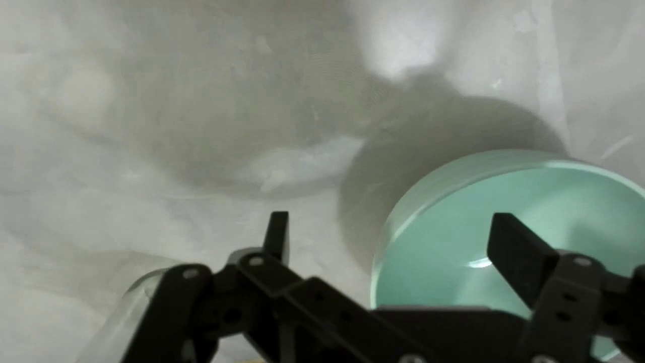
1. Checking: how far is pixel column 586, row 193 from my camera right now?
Depth: 0.21 metres.
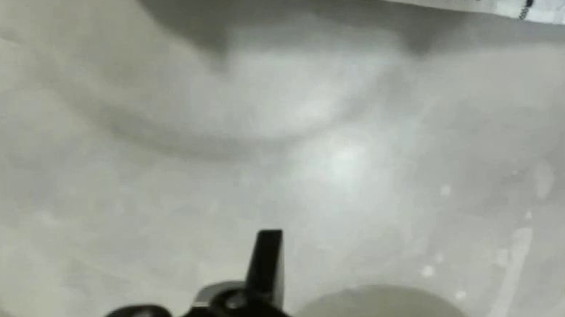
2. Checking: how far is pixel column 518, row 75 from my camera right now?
Depth: 0.27 metres.
